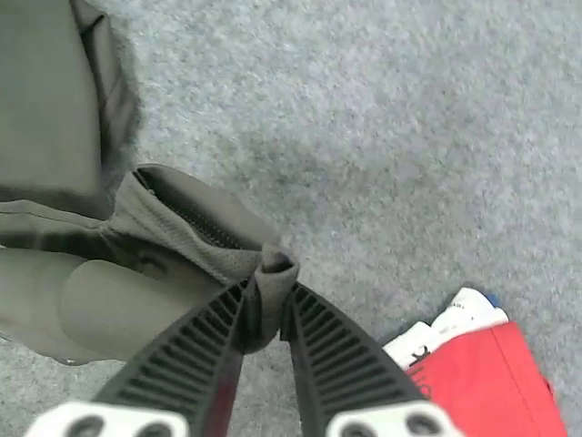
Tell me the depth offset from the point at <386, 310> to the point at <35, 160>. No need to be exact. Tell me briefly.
Looks like -7 centimeters.

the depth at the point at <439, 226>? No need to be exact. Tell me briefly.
Around 32 centimeters.

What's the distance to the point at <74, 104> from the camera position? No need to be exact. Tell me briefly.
Close to 25 centimeters.

